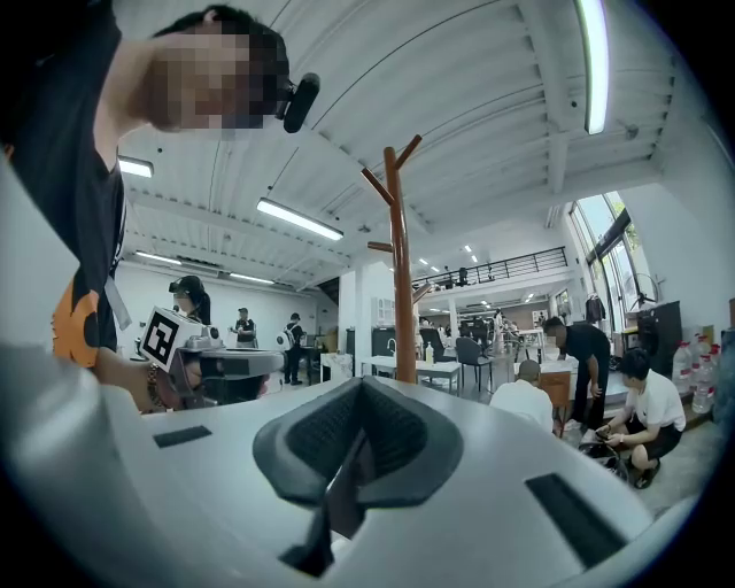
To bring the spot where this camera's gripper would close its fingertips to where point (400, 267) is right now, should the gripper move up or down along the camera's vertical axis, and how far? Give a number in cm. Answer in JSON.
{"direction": "up", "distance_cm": 9.8}

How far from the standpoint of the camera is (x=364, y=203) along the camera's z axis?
222.6cm

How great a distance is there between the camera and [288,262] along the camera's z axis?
4074 mm

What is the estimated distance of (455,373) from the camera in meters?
1.88

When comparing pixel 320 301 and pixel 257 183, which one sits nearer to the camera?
pixel 257 183

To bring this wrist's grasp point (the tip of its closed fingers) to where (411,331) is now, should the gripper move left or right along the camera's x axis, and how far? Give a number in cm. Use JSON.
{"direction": "right", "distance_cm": 8.4}

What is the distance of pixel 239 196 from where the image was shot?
186.5 cm

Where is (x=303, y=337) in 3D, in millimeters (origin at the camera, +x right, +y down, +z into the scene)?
(-1490, 1090, 3933)

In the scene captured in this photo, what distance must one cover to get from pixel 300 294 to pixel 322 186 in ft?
11.80

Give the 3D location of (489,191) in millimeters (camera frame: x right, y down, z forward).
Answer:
(1608, -1306, 1794)

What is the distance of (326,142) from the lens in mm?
1299

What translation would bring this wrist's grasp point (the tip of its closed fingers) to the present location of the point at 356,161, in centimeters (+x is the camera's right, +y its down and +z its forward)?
(-9.3, -139.9, 144.2)

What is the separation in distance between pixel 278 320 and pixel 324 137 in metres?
4.39

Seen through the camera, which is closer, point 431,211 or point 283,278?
point 431,211

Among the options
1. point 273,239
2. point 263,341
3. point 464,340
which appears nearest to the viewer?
point 464,340

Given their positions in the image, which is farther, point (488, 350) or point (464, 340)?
point (488, 350)

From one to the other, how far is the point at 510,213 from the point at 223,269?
239.06 inches

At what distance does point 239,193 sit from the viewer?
1.81 m

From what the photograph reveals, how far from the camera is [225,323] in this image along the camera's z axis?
3785mm

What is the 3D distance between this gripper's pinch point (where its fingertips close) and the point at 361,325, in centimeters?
331.5

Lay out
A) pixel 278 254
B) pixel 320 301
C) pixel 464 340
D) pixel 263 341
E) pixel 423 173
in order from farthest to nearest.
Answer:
pixel 320 301, pixel 263 341, pixel 278 254, pixel 464 340, pixel 423 173

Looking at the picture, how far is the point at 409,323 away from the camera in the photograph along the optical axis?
0.939 ft

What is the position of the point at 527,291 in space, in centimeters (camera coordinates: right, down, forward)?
(472.6, -0.8, 400.4)

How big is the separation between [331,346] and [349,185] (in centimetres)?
348.9

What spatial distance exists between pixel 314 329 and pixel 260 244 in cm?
274.8

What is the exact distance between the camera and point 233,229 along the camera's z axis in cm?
232.3

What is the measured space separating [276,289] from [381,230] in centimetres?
346.6
